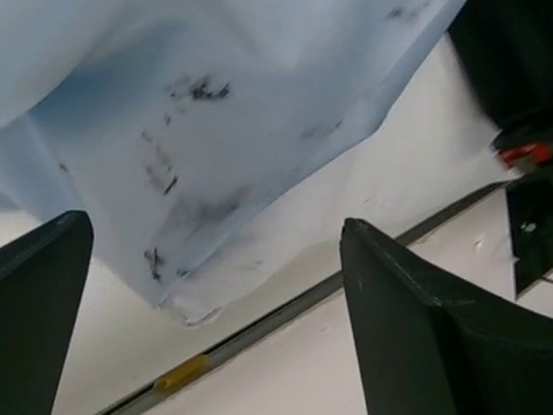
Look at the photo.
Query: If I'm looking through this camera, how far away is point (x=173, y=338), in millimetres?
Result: 368 mm.
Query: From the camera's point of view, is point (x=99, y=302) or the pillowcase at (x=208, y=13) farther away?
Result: Point (x=99, y=302).
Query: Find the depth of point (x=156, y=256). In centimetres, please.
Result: 23.0 cm.
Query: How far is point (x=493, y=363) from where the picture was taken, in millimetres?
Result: 66 mm.
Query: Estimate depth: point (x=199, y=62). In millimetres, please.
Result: 197 mm.
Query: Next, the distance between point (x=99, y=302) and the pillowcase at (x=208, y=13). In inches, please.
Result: 8.4 in.
